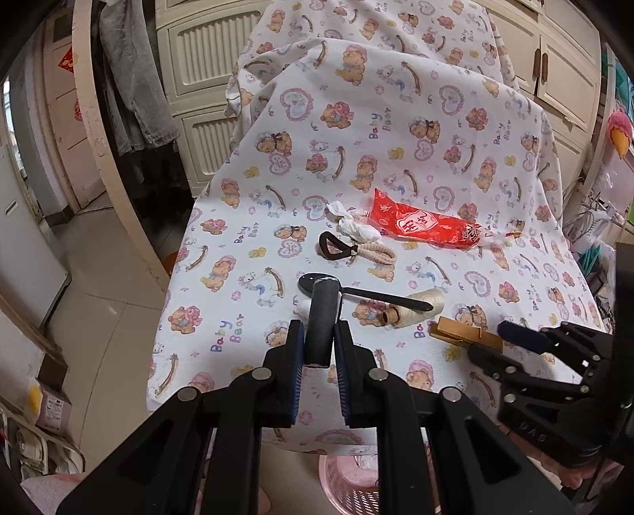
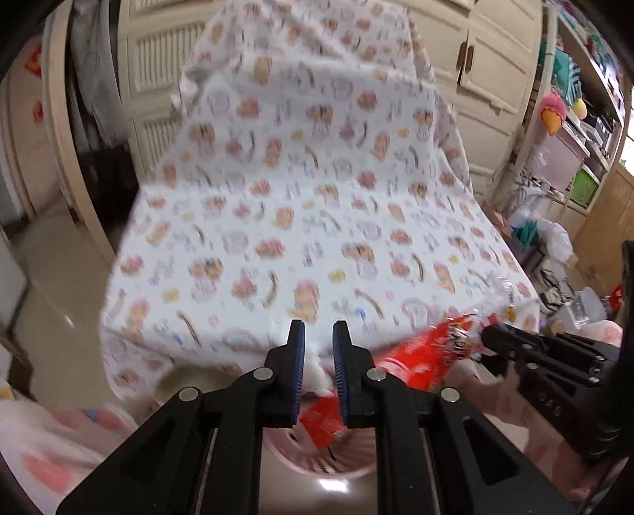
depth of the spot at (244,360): 21.1 cm
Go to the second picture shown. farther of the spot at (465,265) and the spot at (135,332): the spot at (465,265)
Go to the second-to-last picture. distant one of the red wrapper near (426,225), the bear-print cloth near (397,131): the red wrapper
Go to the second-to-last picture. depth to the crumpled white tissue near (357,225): 26.2 cm
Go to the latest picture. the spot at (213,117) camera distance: 26.3 cm
